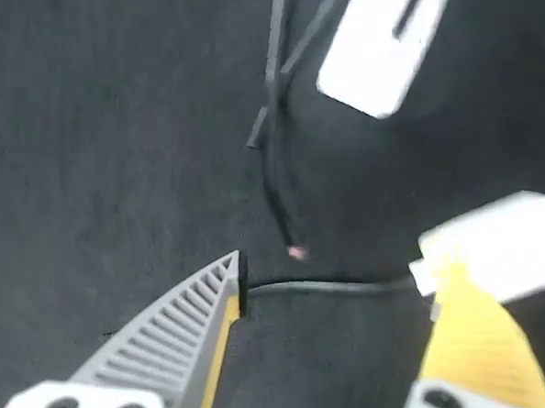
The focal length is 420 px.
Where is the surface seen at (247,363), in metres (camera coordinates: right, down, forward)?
(-0.011, 0.071, 0.186)

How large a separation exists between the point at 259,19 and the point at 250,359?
14.5 cm

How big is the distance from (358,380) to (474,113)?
0.403 ft

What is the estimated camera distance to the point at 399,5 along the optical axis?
0.491 ft

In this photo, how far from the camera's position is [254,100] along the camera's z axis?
0.569 ft

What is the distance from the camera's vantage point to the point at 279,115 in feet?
0.570

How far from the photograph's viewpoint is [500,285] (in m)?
0.157

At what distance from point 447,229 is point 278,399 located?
0.103 metres

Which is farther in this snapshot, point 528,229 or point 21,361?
point 21,361

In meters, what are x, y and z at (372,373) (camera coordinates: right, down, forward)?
(0.044, 0.074, 0.184)

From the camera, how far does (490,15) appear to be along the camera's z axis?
0.165m

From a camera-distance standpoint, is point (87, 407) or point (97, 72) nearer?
point (87, 407)

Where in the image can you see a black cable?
(339, 286)

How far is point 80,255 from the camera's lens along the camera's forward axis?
0.185 meters

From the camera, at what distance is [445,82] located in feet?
0.554

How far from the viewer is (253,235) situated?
18.0 centimetres

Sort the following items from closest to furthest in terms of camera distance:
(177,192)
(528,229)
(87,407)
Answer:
(87,407) → (528,229) → (177,192)

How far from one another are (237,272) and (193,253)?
0.071 meters
